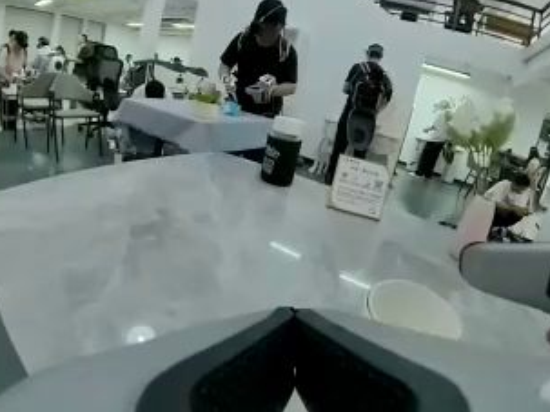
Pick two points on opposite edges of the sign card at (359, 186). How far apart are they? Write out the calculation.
True size ~ 11.9 cm
Edge pixels: (332, 180), (385, 193)
Apparent size = sqrt((385 - 332)**2 + (193 - 180)**2) = 55 px
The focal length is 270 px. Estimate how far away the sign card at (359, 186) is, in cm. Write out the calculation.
Distance from the camera = focal length * true size / apparent size = 270 * 11.9 / 55 = 58.4 cm
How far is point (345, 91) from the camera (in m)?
2.970
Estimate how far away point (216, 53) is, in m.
3.931
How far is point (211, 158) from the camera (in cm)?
72.8
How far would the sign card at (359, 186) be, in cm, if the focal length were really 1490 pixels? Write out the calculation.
Distance from the camera = focal length * true size / apparent size = 1490 * 11.9 / 55 = 322.4 cm
